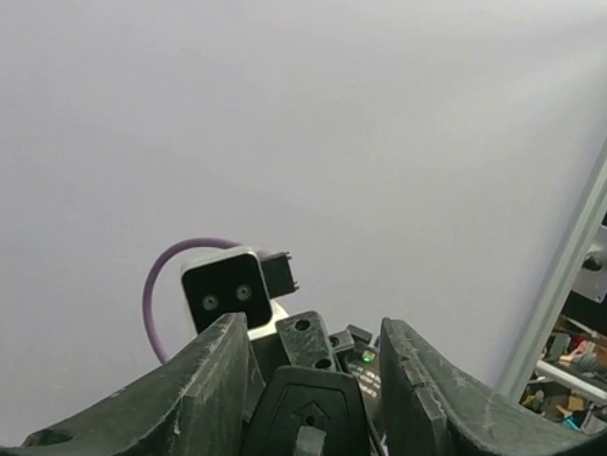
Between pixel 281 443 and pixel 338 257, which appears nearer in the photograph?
pixel 281 443

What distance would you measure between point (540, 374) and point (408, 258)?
32.3 centimetres

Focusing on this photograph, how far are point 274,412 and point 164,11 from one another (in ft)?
2.482

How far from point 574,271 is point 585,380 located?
243 mm

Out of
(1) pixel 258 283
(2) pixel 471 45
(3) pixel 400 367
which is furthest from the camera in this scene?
(2) pixel 471 45

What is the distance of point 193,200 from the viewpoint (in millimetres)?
807

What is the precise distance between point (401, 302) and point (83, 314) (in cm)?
44.3

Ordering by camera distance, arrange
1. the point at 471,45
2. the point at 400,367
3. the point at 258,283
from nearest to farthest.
1. the point at 400,367
2. the point at 258,283
3. the point at 471,45

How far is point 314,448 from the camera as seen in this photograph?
4.63 inches

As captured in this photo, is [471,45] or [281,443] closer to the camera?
[281,443]

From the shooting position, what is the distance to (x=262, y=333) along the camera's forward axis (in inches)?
12.21

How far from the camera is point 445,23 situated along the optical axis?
0.776 meters

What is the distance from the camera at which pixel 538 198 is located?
0.788m

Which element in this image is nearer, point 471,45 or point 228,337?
point 228,337

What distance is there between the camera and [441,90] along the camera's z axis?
2.567ft

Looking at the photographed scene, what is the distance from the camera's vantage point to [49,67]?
2.627ft

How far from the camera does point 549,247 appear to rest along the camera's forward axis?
79.2 cm

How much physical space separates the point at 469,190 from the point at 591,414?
45.4 centimetres

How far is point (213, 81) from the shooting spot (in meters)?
0.793

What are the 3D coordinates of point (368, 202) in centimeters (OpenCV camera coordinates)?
(8.9, -3.3, 79.8)

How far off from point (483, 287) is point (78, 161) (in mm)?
577

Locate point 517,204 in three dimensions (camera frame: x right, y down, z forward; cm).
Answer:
(29.0, -3.2, 79.0)

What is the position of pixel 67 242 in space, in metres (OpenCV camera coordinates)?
(-0.323, 0.021, 0.818)
